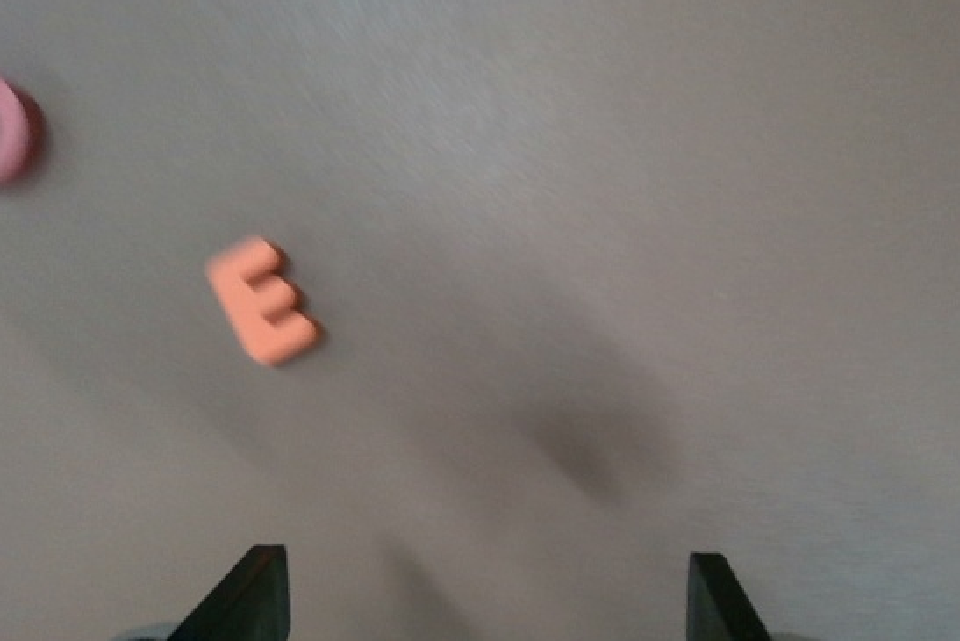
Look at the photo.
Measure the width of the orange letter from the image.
The breadth of the orange letter is about 2.0 cm.
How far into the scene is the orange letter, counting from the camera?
The camera is separated from the orange letter by 18.9 cm.
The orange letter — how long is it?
The length of the orange letter is about 3.5 cm.
